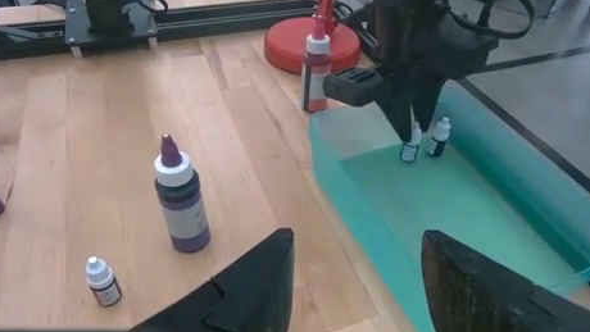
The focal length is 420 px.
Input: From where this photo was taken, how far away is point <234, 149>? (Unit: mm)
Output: It's roughly 487 mm from the lens.
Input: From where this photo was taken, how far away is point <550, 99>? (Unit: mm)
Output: It's roughly 2122 mm from the lens.
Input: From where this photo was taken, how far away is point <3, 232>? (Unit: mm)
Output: It's roughly 393 mm from the lens.
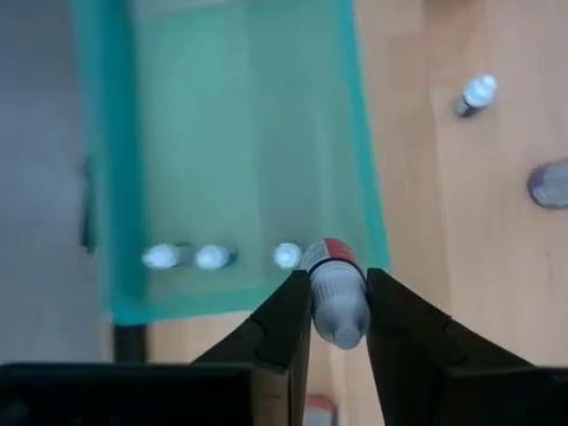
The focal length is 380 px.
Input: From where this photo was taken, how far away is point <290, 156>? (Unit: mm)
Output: It's roughly 304 mm from the lens.
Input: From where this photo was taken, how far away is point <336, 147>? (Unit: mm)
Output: It's roughly 300 mm from the lens.
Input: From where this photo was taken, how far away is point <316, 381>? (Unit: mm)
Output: It's roughly 290 mm from the lens.
